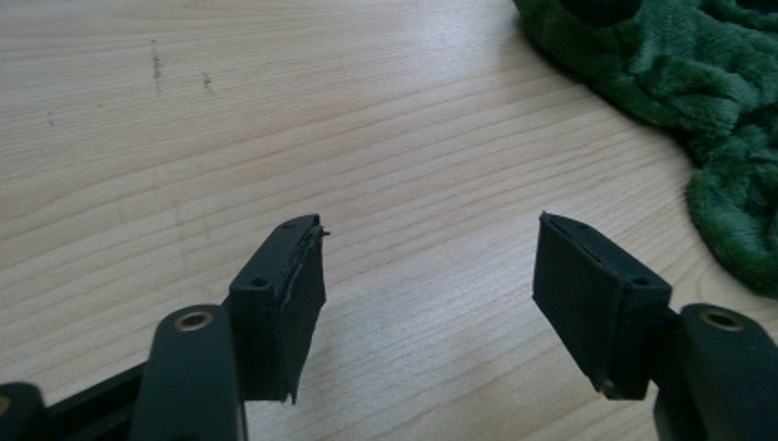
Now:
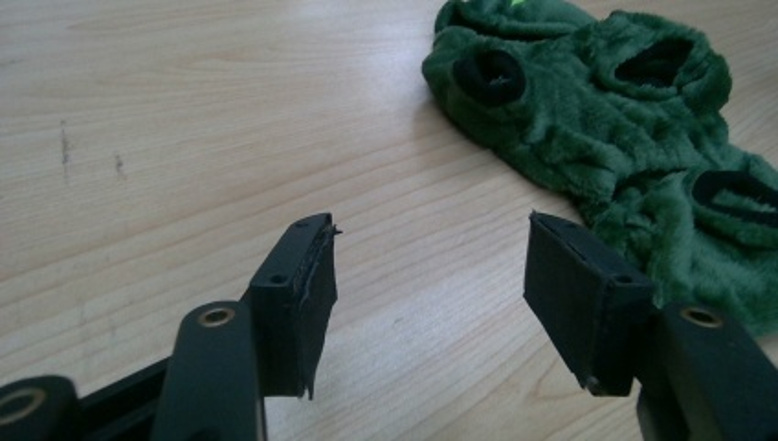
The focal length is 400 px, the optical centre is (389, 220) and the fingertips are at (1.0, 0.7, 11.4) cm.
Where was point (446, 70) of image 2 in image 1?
out of view
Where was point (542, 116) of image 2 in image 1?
[650, 44]
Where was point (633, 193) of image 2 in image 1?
[755, 130]
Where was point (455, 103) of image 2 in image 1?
[553, 29]
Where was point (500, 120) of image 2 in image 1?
[605, 44]
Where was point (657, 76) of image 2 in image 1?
out of view
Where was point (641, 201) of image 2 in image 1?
[765, 137]
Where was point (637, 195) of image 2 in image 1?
[760, 132]
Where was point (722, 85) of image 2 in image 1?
out of view
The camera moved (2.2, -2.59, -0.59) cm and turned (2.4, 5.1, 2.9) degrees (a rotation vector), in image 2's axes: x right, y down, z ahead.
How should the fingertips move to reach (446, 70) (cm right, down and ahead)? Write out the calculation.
Match in image 1: out of view, so can't triangulate
Depth ≈ 20.4 cm
Right of the camera = (x − centre x) × depth / focal length = (446 − 389) × 20.4 / 400 = 2.9 cm
Down from the camera = (y − centre y) × depth / focal length = (70 − 220) × 20.4 / 400 = -7.7 cm
From the fingertips = (right, down, depth) − fingertips = (2.9, -7.7, 20.4) − (1.0, 0.7, 11.4) = (1.9, -8.4, 9.0) cm
Between the fingers? no
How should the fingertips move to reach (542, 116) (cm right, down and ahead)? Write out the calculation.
Match in image 1: (650, 44)
Lens distortion: small
Corrected for the turn = (650, 44) rotated by (-2.4, -5.1, -2.9) degrees = (590, 61)
Disparity in y = 61 − 116 = -55 px
Pixels from centre = 61 − 220 = -159 px
Depth = (focal length × move down − pixels from centre × move ahead) / disparity = (400 × (-2.59) − (-159) × (-0.59)) / (-55) = (-1036 − 93.81) / (-55) = -1129.81 / (-55) = 20.5 cm
Right of the camera = (x − centre x) × depth / focal length = (542 − 389) × 20.5 / 400 = 7.8 cm
Down from the camera = (y − centre y) × depth / focal length = (116 − 220) × 20.5 / 400 = -5.3 cm
From the fingertips = (right, down, depth) − fingertips = (7.8, -5.3, 20.5) − (1.0, 0.7, 11.4) = (6.8, -6.0, 9.1) cm
Between the fingers? no
